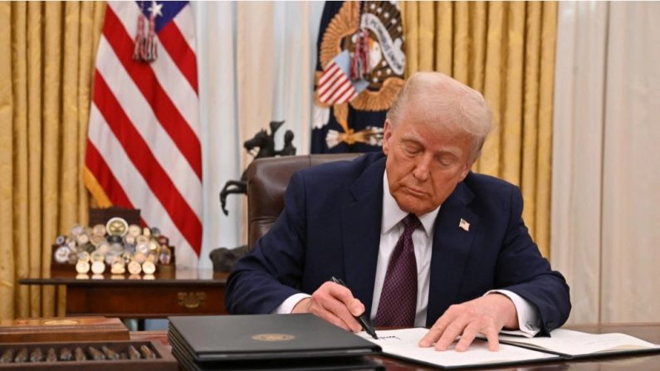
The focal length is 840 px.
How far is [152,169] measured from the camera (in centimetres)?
459

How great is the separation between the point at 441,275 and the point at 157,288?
178 cm

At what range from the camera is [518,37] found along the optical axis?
4.76m

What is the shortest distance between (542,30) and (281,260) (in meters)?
2.92

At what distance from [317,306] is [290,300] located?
0.75 feet

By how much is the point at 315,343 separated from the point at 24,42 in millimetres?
3550

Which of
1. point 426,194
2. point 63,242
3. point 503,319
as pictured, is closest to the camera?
point 503,319

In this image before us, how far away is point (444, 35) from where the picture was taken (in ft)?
15.5

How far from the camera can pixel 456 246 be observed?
2.37 m

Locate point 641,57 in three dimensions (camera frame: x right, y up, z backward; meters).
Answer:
(1.62, 0.66, -4.34)

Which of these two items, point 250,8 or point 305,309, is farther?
point 250,8

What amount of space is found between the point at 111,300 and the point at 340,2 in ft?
6.97

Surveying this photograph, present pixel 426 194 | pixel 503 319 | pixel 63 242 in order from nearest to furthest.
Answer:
pixel 503 319 < pixel 426 194 < pixel 63 242

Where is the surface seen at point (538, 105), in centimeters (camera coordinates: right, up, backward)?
(120, 46, -479)

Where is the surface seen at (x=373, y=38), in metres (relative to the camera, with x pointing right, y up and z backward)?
(0.24, 0.82, -4.69)

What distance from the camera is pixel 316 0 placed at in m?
4.86

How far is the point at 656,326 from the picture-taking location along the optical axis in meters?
2.19

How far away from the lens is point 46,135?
4.41 metres

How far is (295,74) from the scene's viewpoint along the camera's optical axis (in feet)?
15.6

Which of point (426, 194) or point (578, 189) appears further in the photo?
point (578, 189)

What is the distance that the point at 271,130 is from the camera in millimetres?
4418

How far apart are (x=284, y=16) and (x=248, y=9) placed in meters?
0.24

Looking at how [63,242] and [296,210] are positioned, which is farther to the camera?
[63,242]
